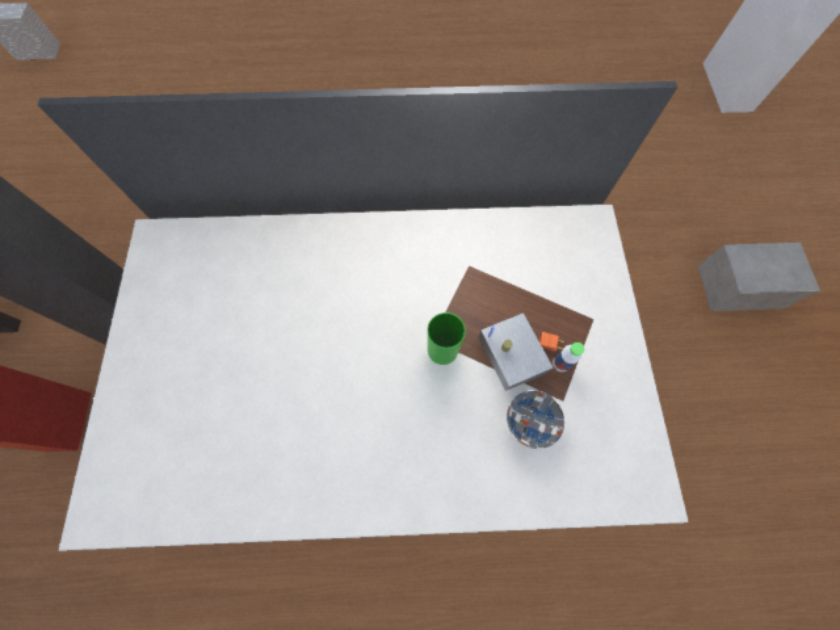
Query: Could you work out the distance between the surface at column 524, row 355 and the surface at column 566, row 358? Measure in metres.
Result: 0.100 m.
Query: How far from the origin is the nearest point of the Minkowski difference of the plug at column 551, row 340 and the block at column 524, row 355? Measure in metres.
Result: 0.013 m.
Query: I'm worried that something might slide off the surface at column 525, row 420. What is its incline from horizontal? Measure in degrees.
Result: 0 deg.
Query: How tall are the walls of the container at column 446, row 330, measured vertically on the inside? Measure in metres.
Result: 0.150 m.
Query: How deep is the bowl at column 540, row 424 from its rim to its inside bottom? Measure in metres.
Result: 0.050 m.
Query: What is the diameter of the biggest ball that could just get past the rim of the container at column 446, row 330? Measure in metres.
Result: 0.083 m.
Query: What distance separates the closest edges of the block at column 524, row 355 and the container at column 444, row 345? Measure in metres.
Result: 0.059 m.
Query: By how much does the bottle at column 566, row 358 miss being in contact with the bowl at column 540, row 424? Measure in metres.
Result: 0.087 m.
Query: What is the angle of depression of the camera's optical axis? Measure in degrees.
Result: 68 deg.
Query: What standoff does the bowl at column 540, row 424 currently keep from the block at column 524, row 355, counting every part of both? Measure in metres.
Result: 0.025 m.
